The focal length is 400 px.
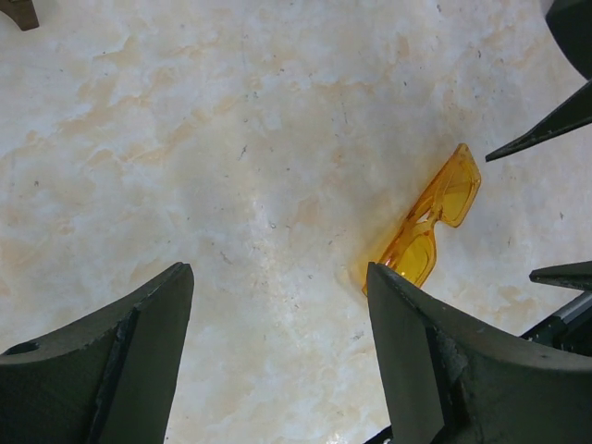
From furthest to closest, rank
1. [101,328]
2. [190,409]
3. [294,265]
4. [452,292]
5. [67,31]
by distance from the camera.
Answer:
[452,292] > [294,265] > [190,409] > [67,31] > [101,328]

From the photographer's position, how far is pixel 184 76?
247mm

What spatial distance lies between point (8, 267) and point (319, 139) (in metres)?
0.207

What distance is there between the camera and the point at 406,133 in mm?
324

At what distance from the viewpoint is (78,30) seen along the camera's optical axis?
22.1cm

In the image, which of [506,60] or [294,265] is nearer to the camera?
[294,265]

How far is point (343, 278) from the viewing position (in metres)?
0.295

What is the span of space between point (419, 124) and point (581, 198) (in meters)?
0.223

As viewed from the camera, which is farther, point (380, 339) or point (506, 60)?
point (506, 60)

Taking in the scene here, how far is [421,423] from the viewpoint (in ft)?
0.308

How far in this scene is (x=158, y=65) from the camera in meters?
0.240

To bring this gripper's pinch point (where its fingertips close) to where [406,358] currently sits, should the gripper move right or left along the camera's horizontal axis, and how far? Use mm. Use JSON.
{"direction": "right", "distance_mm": 35}

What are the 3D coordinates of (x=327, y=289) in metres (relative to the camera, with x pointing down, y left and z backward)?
(0.049, -0.022, -0.289)

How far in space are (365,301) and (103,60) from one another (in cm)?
23.7

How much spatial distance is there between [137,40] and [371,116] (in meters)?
0.172

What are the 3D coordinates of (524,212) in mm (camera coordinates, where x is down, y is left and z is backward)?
(-9, -215, -385)

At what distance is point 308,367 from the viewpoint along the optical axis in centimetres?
28.0

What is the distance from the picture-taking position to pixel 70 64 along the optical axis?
21.9cm

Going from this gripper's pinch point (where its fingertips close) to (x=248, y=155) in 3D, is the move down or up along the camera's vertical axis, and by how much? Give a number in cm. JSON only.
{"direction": "up", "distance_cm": 6.3}

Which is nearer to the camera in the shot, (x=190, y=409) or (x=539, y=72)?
(x=190, y=409)

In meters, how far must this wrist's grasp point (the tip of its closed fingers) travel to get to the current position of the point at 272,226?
0.123

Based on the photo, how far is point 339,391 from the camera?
290 millimetres

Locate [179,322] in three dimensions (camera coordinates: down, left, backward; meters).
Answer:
(0.033, 0.038, -0.130)

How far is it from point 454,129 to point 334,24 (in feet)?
0.448

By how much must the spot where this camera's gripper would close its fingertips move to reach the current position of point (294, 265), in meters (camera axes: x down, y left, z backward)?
(0.011, -0.005, -0.128)

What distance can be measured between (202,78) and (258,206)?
9.0cm

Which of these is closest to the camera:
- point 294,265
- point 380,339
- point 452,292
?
point 380,339
